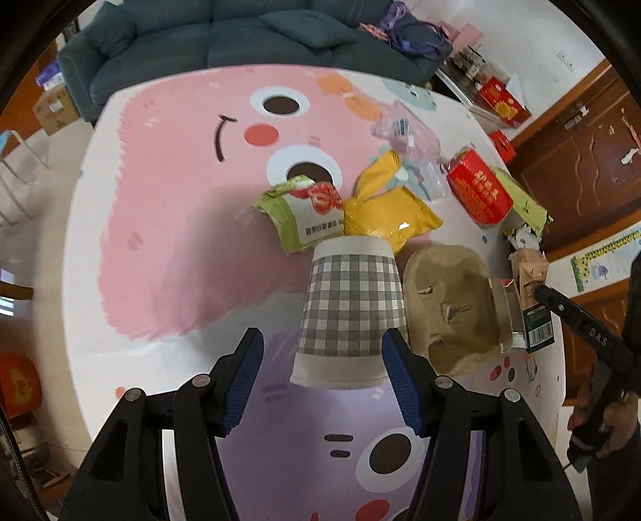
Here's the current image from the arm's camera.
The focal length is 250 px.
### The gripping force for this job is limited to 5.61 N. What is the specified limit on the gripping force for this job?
The gripping force is limited to 5.61 N.

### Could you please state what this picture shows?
The picture shows black gripper jaws in front of a cartoon-patterned table on which packets, a cup and other packaging are gathered, in a room with a sofa.

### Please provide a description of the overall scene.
A table with a pink and purple cartoon design holds snack packets, a checked paper cup, a brown moulded tray and several small packages. Black gripper jaws extend in from the bottom of the view. A dark green sofa stands behind the table, and a brown wooden door is visible to the right.

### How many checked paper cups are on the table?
One checked cup.

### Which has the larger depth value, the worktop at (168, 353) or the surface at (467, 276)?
the surface at (467, 276)

